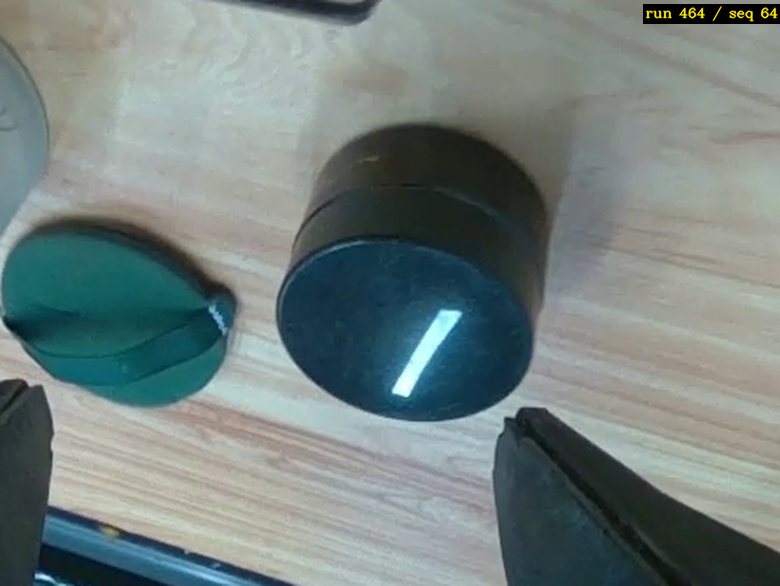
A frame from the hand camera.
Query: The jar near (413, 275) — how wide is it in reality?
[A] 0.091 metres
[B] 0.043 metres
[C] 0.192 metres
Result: [B]
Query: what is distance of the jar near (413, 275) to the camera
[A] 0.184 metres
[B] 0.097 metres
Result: [A]
